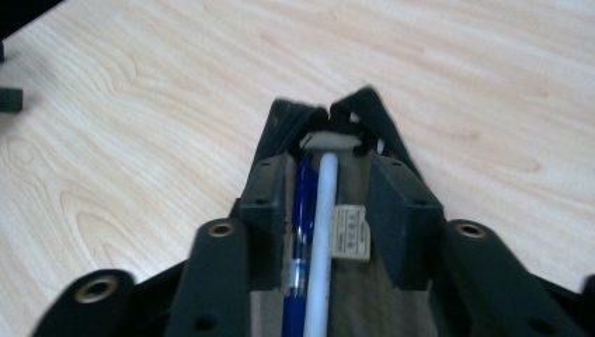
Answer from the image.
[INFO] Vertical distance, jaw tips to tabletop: 0.09 m
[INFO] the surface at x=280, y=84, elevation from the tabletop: 0.00 m
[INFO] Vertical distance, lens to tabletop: 0.20 m
